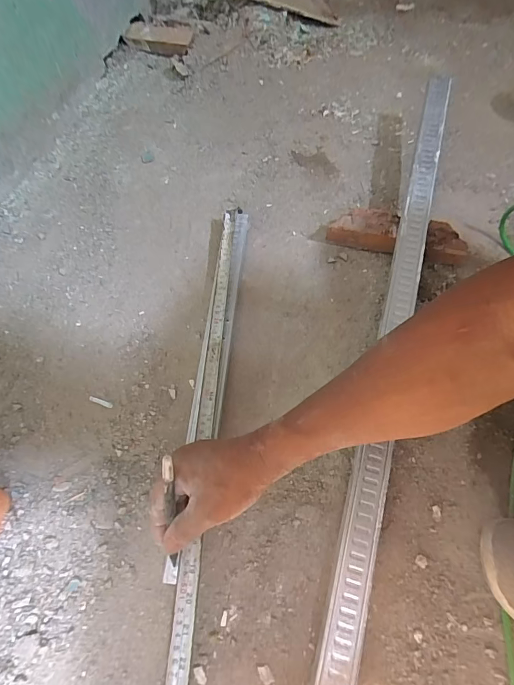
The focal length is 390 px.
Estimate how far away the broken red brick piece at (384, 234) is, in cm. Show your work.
Edge pixels: (327, 225), (469, 251)
Physical span ≈ 21.5 cm
Span in pixels = √((469 - 327)² + (251 - 225)²) = 144 px
Depth = focal length × physical span / span in pixels = 390 × 21.5 / 144 = 58.2 cm
